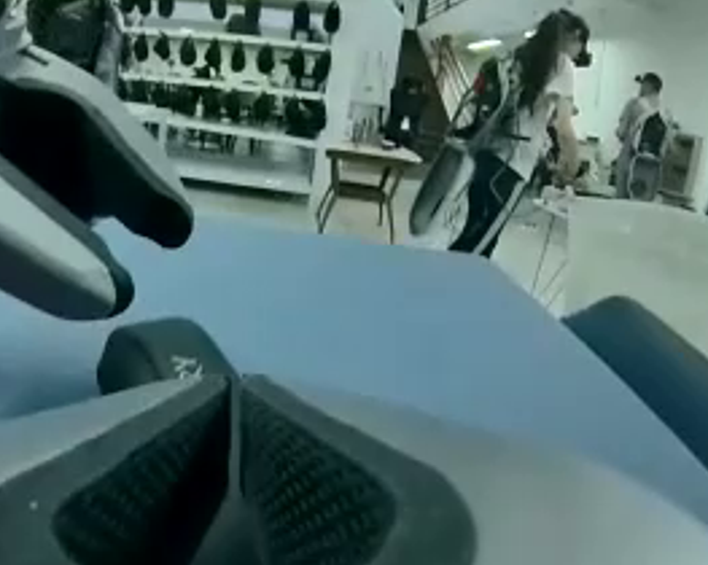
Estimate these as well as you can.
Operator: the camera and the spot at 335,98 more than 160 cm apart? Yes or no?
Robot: Yes
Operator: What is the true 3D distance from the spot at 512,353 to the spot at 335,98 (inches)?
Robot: 136.6 in
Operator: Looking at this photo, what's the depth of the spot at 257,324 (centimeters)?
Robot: 35.2 cm
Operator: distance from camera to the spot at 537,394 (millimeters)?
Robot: 328 mm
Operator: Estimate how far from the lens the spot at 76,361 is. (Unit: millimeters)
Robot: 239 mm
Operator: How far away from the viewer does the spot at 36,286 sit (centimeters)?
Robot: 9.4 cm
